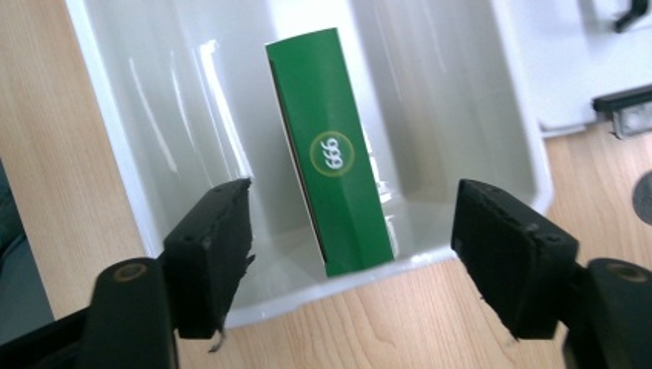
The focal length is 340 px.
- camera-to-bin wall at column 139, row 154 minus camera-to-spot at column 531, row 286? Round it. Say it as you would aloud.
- eight centimetres
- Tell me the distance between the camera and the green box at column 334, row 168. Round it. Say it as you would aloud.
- thirteen centimetres
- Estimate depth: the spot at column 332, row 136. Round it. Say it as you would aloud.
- thirteen centimetres
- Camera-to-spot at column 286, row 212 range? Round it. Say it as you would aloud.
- twenty-seven centimetres
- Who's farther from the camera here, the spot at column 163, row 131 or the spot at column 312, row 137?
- the spot at column 163, row 131
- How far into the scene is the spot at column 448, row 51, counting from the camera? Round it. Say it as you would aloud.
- twenty-four centimetres
